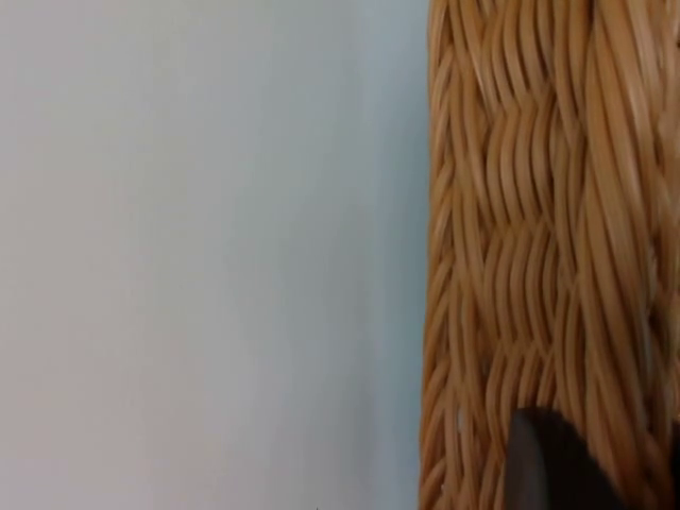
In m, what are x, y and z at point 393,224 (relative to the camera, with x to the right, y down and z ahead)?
(0.026, -0.022, 0.342)

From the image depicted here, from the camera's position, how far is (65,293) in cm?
22.2

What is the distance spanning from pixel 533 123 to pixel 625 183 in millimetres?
30

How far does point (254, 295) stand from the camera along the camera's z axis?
0.276m

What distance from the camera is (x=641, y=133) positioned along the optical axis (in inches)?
3.93

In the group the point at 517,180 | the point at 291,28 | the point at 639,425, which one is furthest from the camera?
the point at 291,28

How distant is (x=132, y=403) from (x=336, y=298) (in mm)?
109

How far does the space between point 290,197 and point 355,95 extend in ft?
0.240

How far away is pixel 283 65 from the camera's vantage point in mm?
300

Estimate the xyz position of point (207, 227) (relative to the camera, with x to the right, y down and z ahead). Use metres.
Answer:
(-0.055, -0.016, 0.263)

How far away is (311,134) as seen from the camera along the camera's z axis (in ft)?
1.011

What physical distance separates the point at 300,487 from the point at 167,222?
0.127m

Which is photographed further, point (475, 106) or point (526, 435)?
point (475, 106)

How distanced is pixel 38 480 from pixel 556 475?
17.8cm

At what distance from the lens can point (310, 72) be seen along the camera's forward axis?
31.1cm

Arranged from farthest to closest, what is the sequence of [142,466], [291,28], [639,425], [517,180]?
[291,28], [142,466], [517,180], [639,425]

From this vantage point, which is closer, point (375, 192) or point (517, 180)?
point (517, 180)

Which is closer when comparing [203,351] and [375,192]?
[203,351]

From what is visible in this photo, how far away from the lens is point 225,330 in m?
0.264

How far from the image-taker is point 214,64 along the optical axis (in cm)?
27.3

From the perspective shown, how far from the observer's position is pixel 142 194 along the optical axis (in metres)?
0.245

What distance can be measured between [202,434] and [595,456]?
0.180 metres

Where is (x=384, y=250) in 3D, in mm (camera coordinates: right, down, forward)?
(21, -9, 335)
